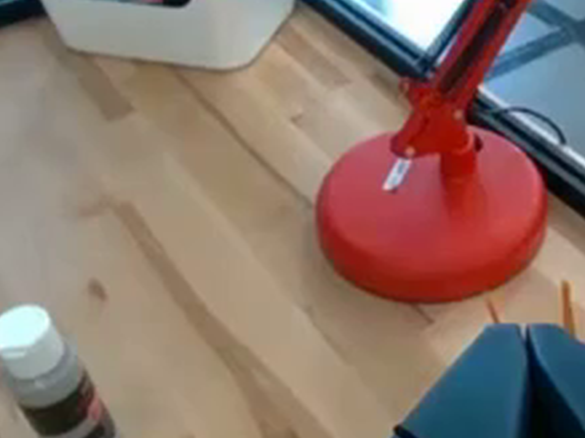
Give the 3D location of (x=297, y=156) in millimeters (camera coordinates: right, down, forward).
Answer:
(6, -45, 636)

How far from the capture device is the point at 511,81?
2.089 m

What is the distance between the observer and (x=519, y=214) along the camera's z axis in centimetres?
51.6

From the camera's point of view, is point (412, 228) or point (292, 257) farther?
point (292, 257)

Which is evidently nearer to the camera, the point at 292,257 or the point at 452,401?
the point at 452,401

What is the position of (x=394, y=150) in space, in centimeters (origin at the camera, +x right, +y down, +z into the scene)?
(6.3, -4.1, 52.8)

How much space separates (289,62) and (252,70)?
3.1 cm

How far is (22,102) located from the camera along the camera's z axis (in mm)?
740

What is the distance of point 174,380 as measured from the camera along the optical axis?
0.504 meters

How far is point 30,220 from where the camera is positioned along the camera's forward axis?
24.76 inches

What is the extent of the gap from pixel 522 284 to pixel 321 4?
36.4cm

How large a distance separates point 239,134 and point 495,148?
0.200 m

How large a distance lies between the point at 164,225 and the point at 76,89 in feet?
0.649

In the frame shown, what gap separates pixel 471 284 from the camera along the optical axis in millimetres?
502

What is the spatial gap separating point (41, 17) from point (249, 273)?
0.412 metres

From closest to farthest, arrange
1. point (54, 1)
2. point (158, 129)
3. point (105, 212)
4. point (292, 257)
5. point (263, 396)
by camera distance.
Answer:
point (263, 396)
point (292, 257)
point (105, 212)
point (158, 129)
point (54, 1)

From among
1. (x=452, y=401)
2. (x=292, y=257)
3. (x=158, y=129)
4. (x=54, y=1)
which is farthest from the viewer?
(x=54, y=1)

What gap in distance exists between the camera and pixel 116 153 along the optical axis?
0.672 metres

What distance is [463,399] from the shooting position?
0.264 feet

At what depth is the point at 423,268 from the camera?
19.73 inches

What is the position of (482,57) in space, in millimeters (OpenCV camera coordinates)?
(109, -93, 491)

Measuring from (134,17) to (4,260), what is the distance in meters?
0.229

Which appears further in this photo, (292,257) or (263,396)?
(292,257)
